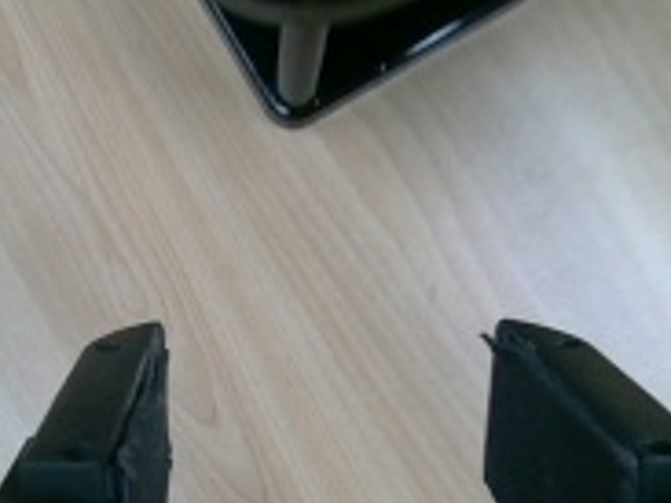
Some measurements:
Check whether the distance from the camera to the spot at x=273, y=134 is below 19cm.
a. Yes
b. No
b
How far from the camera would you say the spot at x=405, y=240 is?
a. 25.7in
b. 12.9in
b
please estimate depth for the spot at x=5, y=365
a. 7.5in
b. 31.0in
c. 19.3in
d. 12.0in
d
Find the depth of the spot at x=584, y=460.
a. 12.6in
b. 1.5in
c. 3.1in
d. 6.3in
c
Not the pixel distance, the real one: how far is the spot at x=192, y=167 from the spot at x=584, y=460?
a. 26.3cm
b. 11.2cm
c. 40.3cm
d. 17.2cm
a
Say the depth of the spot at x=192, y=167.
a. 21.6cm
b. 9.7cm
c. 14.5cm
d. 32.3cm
d
